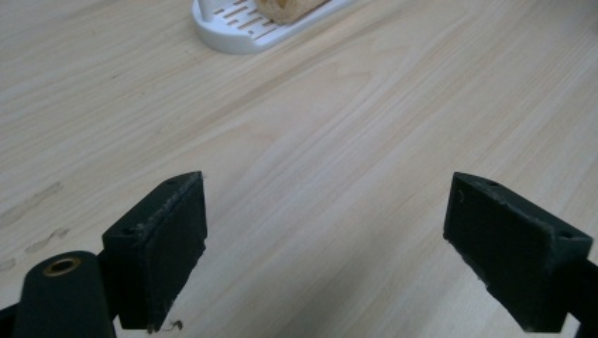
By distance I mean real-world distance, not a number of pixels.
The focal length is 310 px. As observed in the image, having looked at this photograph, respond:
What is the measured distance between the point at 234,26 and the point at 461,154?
0.177m

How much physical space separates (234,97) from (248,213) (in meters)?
0.077

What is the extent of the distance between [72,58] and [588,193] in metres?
0.320

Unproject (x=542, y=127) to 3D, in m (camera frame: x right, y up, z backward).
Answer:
(0.146, 0.025, -0.182)

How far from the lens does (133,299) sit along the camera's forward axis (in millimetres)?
64

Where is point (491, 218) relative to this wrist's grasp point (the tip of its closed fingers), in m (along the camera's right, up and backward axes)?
(0.039, -0.005, 0.037)

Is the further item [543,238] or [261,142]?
[261,142]

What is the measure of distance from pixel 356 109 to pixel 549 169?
11.1 centimetres

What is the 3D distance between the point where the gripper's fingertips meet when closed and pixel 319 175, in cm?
4.8

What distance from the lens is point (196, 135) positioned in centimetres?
17.3

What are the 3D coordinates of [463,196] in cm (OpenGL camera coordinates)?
(4.6, -0.8, -8.5)

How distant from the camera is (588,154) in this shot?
0.568 feet

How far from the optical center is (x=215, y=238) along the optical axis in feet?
0.470

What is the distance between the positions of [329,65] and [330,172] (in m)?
0.084

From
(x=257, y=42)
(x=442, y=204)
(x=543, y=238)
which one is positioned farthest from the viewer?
(x=257, y=42)

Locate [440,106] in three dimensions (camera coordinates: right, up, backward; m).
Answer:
(0.088, 0.039, -0.189)

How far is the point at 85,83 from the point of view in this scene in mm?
192

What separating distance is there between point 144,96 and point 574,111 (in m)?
0.267

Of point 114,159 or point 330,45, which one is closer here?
point 114,159

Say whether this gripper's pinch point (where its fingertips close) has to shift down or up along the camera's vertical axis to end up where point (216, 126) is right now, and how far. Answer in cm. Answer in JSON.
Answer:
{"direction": "up", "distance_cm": 3.2}

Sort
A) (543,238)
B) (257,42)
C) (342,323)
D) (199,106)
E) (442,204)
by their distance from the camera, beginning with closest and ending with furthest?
1. (543,238)
2. (342,323)
3. (442,204)
4. (199,106)
5. (257,42)

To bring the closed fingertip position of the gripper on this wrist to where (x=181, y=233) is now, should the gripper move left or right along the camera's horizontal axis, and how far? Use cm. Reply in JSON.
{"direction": "left", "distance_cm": 3.9}

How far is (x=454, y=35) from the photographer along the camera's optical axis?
0.226m

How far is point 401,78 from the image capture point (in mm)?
201

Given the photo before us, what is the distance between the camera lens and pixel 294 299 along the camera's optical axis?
13.1cm

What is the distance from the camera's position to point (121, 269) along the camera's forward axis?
2.48 inches
